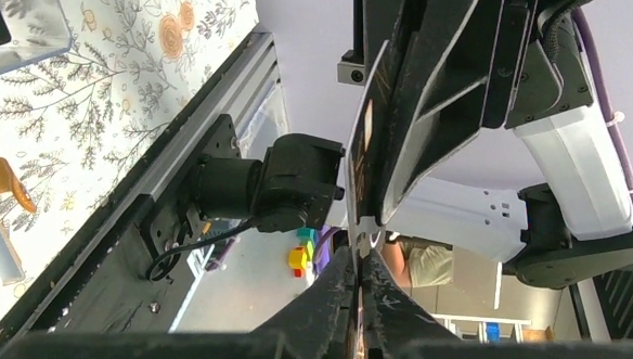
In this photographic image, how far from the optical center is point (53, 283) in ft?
1.06

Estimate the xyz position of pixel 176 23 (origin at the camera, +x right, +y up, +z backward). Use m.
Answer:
(-0.131, 0.147, -0.461)

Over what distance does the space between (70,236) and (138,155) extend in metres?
0.10

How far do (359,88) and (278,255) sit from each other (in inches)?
11.77

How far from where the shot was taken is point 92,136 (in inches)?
13.99

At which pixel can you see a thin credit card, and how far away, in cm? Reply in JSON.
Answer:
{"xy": [363, 150], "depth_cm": 14.1}

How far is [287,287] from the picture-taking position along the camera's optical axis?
82.6cm

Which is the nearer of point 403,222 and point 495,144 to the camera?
point 403,222

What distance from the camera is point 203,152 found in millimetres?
494

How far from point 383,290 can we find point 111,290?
0.33 m

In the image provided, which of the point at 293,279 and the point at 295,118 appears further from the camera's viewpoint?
the point at 293,279

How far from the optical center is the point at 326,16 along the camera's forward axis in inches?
26.77

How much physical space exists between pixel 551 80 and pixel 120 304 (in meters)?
0.35

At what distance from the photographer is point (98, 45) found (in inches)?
14.16

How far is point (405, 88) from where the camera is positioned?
142mm

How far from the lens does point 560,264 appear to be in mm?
413

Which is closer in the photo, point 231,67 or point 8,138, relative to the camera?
point 8,138

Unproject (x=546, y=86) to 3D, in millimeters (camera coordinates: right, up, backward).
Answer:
(133, 54, -257)
